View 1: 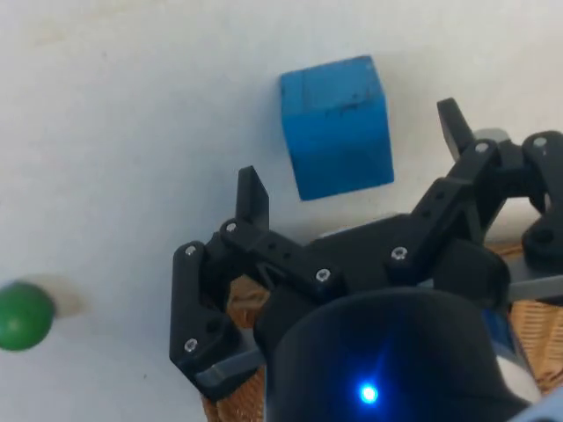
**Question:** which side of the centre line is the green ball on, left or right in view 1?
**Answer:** left

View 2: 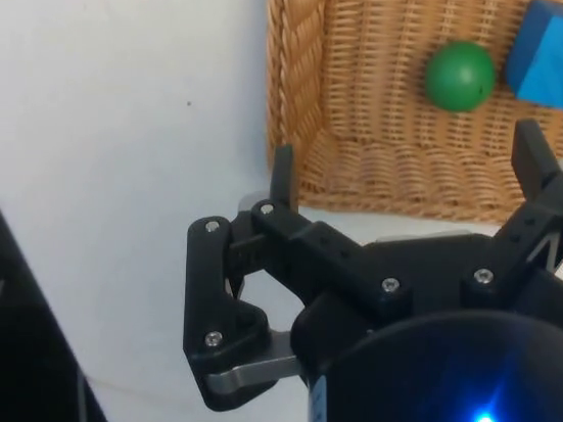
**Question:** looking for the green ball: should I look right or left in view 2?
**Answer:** right

